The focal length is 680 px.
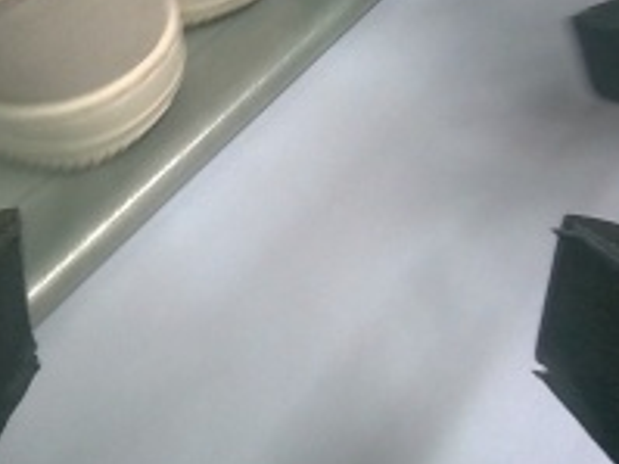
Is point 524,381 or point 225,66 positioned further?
point 225,66

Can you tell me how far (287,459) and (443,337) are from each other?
4.4 centimetres

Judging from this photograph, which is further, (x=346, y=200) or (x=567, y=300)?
(x=346, y=200)

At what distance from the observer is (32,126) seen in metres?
0.152

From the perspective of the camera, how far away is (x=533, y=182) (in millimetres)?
182

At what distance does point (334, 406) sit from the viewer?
144 mm

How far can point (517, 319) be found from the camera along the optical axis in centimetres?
15.9

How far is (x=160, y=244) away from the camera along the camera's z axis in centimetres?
16.3

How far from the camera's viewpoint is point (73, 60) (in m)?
0.144

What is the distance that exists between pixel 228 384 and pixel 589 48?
98 millimetres

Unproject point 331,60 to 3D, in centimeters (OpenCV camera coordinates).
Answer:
(0.6, -5.0, 20.1)

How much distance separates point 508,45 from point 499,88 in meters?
0.019

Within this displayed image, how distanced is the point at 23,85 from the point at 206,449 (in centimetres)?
8.9

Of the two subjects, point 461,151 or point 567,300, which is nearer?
point 567,300

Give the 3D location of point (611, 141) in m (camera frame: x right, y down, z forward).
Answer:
(0.080, -0.024, 0.192)

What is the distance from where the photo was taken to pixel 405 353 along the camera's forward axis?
0.152m

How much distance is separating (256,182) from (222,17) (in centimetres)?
6.2

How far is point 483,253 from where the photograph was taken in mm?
168

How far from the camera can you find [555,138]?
0.191 m

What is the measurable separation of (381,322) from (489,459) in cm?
3.6

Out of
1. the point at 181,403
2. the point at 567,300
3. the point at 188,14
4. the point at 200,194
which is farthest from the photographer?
the point at 188,14

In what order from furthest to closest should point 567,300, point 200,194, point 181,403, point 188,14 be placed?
point 188,14 > point 200,194 > point 181,403 > point 567,300

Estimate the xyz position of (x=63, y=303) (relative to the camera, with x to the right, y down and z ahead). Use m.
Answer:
(-0.057, 0.017, 0.152)
